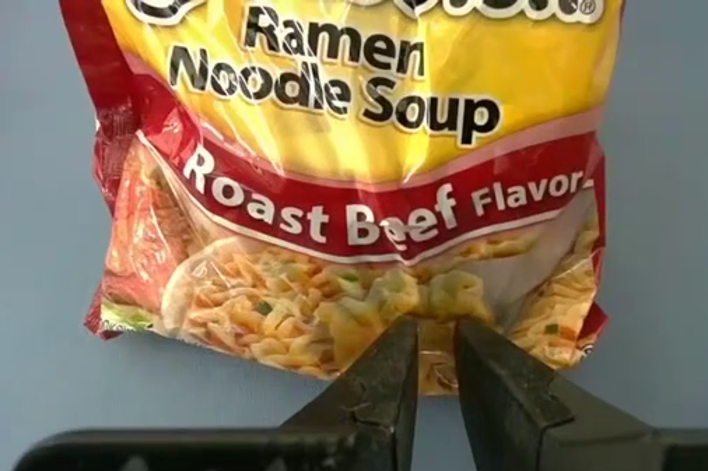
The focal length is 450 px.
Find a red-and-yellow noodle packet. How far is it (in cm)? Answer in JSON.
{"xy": [350, 155], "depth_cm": 8.8}
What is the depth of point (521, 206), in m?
0.093
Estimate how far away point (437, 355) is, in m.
0.104
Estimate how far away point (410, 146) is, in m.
0.087
